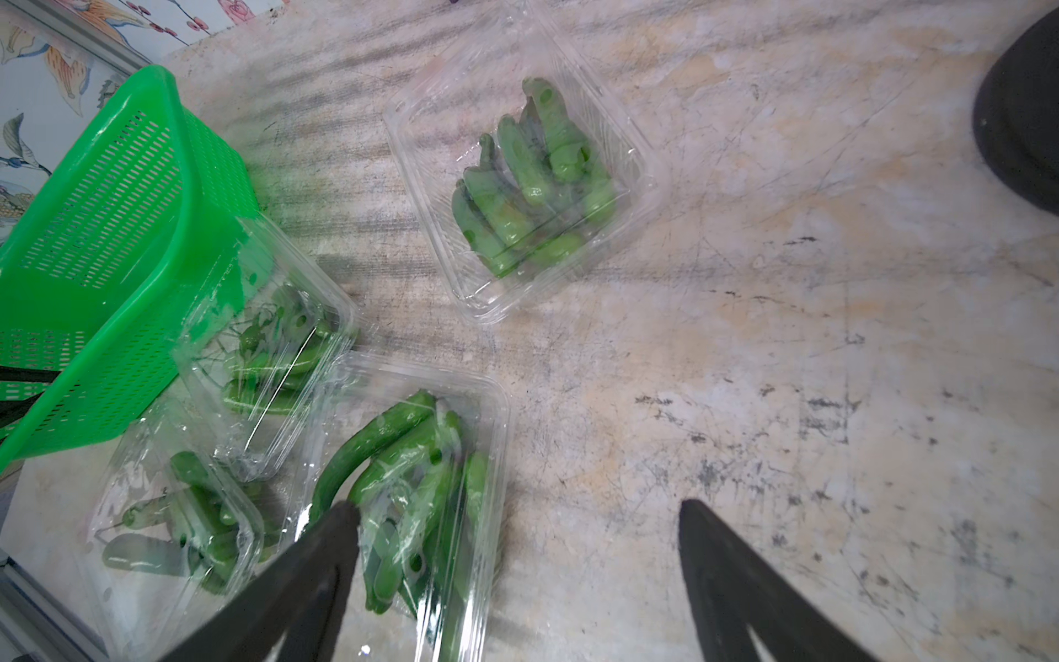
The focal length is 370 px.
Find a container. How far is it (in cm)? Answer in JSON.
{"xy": [582, 185], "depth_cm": 22.9}
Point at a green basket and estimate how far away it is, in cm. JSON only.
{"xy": [127, 233], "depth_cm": 46.3}
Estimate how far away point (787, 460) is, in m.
0.19
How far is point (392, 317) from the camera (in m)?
0.31
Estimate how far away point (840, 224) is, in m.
0.20
